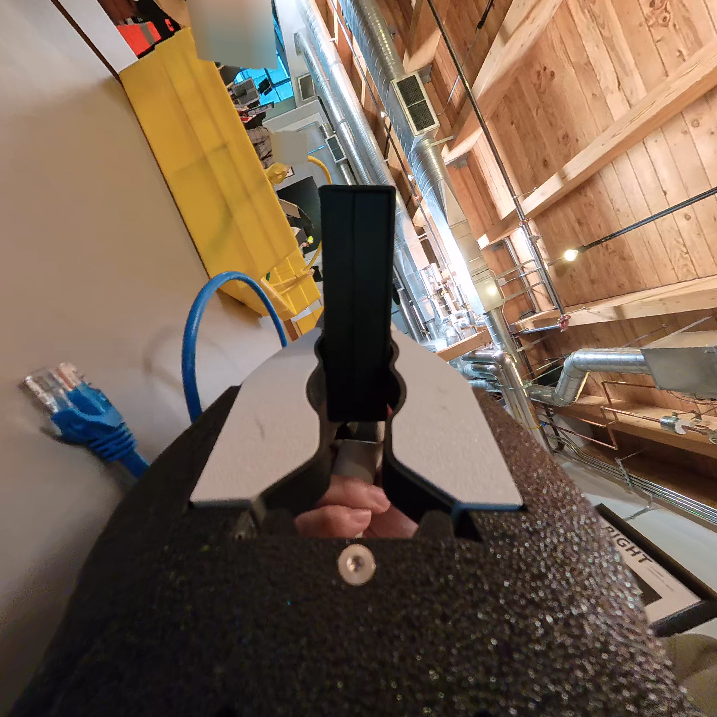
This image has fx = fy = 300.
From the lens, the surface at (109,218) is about 191 millimetres away.
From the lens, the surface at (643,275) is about 2656 millimetres away.
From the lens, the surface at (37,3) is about 228 millimetres away.
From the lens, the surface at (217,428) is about 79 millimetres away.
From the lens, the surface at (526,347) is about 4106 millimetres away.
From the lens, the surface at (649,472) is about 3093 millimetres away.
